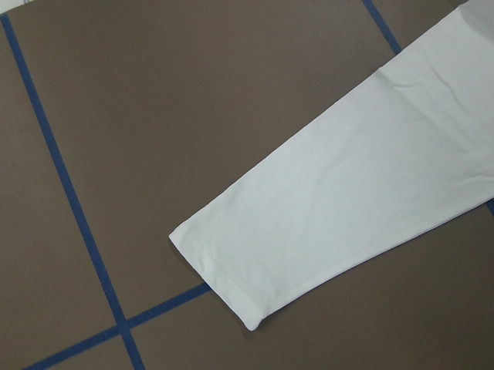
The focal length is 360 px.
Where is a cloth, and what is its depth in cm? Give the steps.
Position in the image: (395, 161)
Opposite edges: (325, 112), (420, 233)
Span in the image = √((420 − 325)² + (233 − 112)²) = 154 px
Physical span ≈ 16.5 cm
Distance = focal length × physical span ÷ span in the image = 360 × 16.5 ÷ 154 = 38.6 cm
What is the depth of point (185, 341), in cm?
36.0
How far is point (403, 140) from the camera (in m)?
0.395
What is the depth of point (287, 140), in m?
0.396
